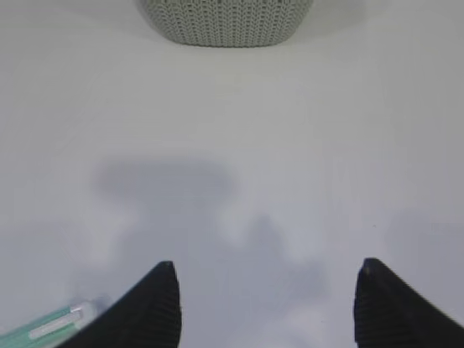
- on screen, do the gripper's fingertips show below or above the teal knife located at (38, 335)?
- Above.
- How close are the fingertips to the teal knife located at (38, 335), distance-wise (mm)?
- 192 mm.
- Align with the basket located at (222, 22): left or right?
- Left.
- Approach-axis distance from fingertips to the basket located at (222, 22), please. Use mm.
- 235 mm.
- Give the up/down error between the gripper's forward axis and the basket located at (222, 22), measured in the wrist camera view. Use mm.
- 56 mm up.
